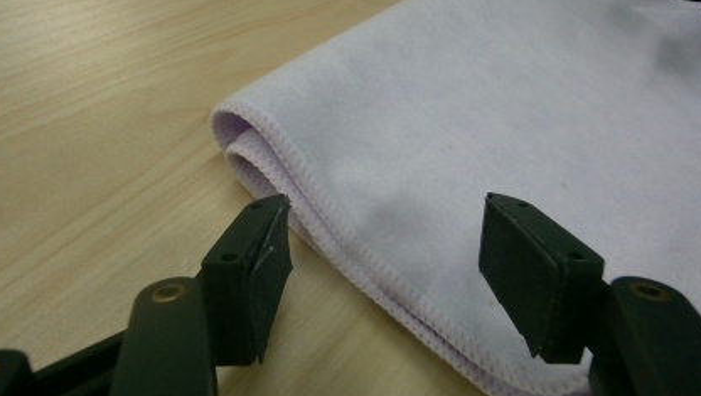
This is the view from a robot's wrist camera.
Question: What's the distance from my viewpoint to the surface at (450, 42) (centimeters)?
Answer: Looks like 18.9 cm.

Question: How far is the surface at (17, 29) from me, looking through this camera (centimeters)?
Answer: I'd estimate 14.7 cm.

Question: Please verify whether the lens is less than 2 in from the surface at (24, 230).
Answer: no

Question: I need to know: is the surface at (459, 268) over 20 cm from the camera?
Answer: no

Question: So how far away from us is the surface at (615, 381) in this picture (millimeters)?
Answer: Close to 62 mm.

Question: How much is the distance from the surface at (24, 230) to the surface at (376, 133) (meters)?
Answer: The distance is about 0.119 m.

